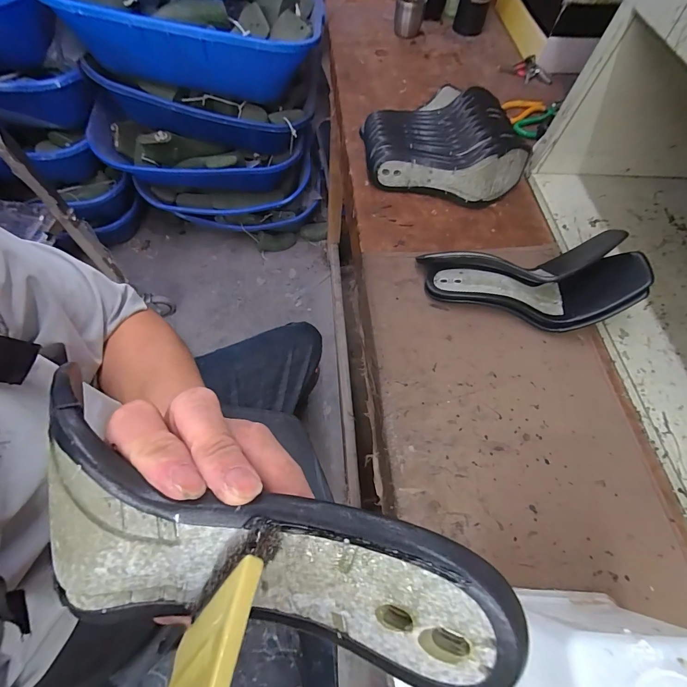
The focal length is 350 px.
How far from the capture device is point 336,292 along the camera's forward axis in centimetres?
113.4

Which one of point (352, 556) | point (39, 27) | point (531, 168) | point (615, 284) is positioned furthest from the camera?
point (39, 27)

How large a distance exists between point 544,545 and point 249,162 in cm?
118.4

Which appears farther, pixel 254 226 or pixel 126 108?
pixel 254 226

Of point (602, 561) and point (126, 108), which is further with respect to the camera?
point (126, 108)

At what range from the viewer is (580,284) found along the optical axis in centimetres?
44.1

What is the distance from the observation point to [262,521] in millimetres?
126

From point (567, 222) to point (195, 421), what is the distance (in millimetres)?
591

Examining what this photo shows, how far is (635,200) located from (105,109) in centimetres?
123.3

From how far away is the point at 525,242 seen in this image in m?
0.515

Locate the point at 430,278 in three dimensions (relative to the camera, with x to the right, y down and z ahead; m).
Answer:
(0.116, -0.087, 0.459)

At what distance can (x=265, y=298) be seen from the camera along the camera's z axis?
1.279 meters

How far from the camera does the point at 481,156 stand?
1.616ft

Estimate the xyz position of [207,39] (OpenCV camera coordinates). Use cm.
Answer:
(-27.7, -62.2, 70.7)

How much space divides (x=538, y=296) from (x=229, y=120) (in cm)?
86.6

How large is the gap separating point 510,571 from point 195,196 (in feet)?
4.198

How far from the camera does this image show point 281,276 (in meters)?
1.303

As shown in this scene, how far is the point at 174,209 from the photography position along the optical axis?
1.131 m

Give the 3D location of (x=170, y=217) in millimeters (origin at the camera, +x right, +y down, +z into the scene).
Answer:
(-694, -506, 1388)

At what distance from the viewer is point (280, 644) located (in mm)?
456

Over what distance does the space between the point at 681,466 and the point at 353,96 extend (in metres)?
0.745

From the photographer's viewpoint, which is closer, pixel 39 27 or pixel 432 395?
pixel 432 395

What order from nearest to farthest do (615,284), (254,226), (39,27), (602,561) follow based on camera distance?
(602,561), (615,284), (39,27), (254,226)
